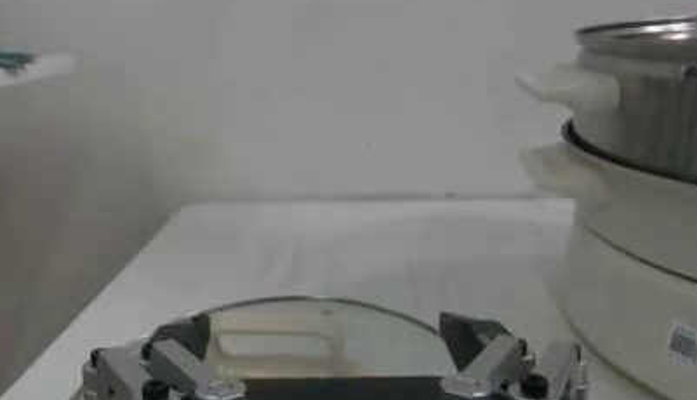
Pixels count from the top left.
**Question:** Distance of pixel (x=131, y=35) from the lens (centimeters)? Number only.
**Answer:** 70.8

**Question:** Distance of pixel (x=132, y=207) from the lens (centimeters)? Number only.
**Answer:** 78.4

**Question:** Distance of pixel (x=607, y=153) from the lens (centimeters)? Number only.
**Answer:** 36.8

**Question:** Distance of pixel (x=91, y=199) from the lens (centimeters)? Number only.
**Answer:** 78.4

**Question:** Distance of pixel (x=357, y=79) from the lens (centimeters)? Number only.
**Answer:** 70.9

